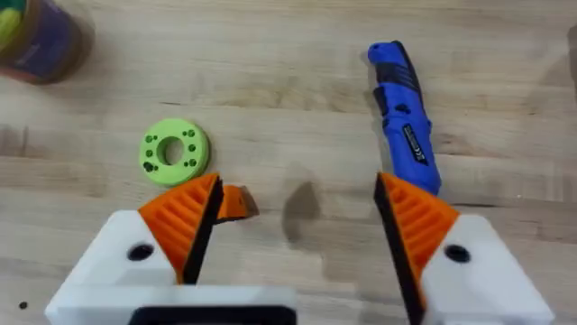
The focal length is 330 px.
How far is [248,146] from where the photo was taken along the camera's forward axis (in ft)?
1.422

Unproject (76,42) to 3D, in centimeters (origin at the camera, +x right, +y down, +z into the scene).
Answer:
(-30.8, -16.4, 46.9)

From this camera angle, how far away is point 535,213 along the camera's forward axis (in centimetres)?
38.4

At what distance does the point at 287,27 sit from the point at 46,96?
0.363 meters

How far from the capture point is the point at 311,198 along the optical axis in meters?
0.415

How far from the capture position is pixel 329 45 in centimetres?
44.1

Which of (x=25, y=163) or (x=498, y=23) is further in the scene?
(x=25, y=163)

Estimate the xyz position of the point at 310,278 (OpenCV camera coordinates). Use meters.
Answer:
(0.022, 0.147, 0.403)

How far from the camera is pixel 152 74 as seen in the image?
0.465 metres

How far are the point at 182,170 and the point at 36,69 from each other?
0.789ft

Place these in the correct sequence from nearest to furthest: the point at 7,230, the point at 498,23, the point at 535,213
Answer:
the point at 535,213 → the point at 498,23 → the point at 7,230

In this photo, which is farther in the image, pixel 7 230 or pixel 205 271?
pixel 7 230

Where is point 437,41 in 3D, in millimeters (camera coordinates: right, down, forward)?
(187, -149, 425)

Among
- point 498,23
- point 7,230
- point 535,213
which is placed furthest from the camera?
point 7,230

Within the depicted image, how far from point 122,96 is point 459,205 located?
46.9 cm

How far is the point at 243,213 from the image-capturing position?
368 millimetres

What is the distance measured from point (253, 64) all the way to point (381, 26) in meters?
0.178

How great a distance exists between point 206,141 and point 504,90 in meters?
0.379

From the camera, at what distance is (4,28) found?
1.227 ft

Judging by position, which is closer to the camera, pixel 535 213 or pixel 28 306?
pixel 535 213

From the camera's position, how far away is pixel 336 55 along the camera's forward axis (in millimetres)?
438

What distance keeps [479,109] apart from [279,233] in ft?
0.957

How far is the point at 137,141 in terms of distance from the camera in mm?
452
